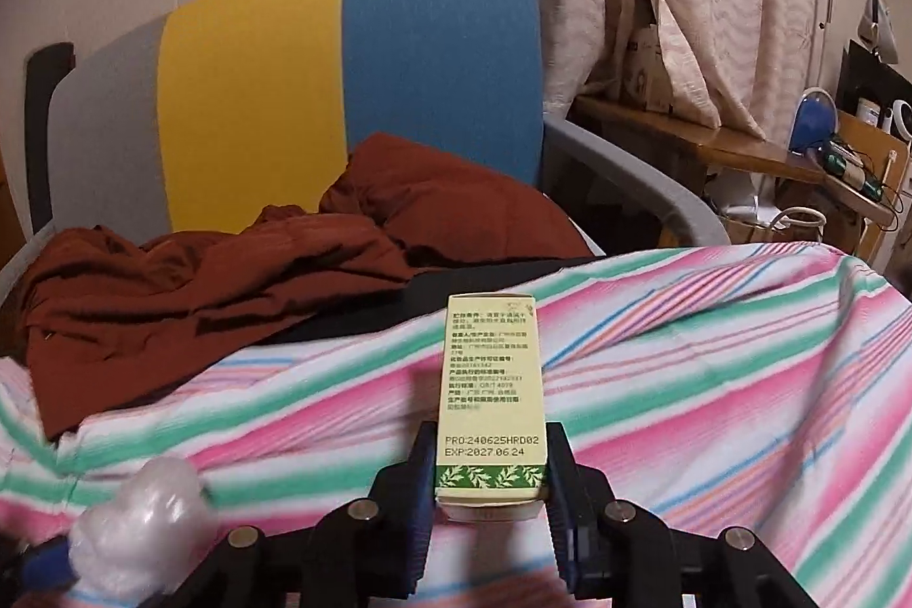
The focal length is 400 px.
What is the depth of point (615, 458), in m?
0.155
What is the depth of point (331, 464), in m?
0.146
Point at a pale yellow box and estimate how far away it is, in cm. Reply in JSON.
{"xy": [492, 400], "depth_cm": 11.5}
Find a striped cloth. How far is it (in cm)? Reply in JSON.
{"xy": [721, 393], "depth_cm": 18.1}
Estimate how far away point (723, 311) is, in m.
0.232
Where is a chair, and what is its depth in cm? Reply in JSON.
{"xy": [360, 85], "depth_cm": 57.7}
